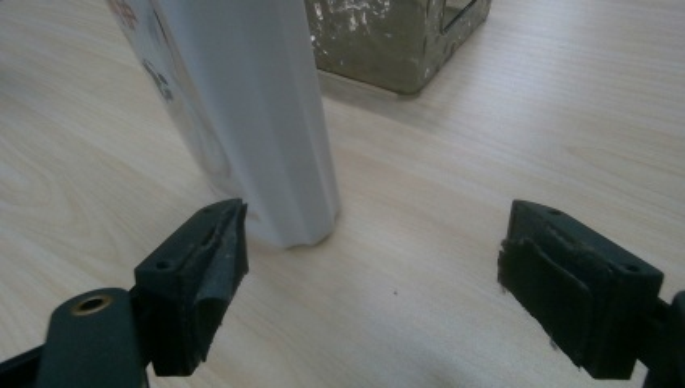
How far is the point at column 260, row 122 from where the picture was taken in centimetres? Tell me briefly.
Maybe 11.7 cm.

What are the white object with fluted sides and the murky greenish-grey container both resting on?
A light wood-grain tabletop

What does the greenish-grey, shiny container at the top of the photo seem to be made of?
It seems to be made of translucent plastic or something similar.

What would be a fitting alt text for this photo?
A robot gripper's two black fingers are open above a pale tabletop with a couple of objects on it.

